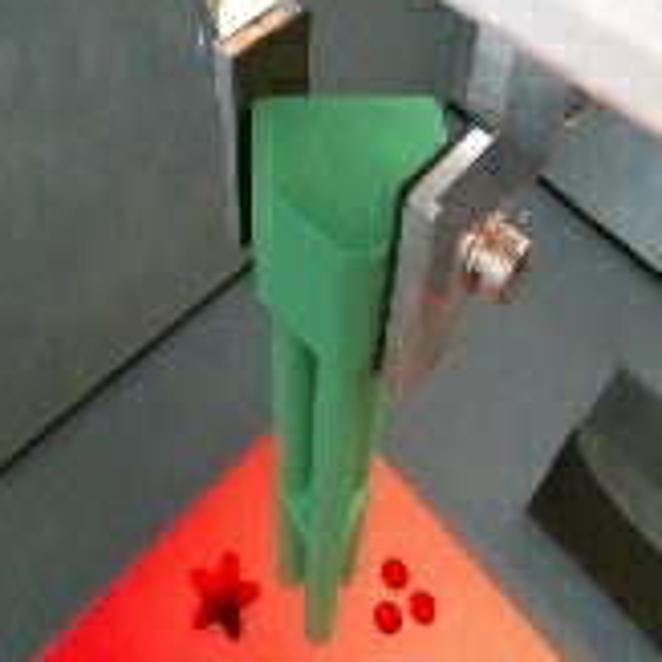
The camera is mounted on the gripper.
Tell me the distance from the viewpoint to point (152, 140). It's about 0.443 metres away.
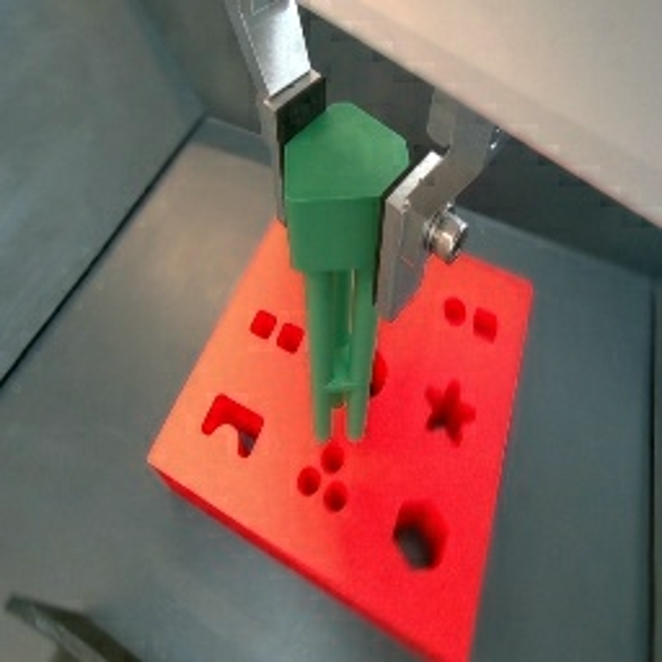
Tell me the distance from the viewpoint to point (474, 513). It's about 0.262 metres away.
